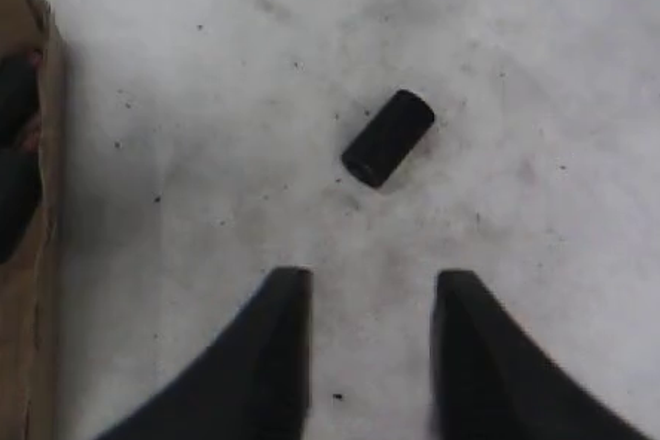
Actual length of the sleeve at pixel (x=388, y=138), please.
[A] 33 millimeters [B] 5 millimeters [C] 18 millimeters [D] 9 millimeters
[A]
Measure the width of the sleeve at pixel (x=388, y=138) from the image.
16 millimeters
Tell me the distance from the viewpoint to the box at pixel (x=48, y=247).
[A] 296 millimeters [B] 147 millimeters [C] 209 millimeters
[C]
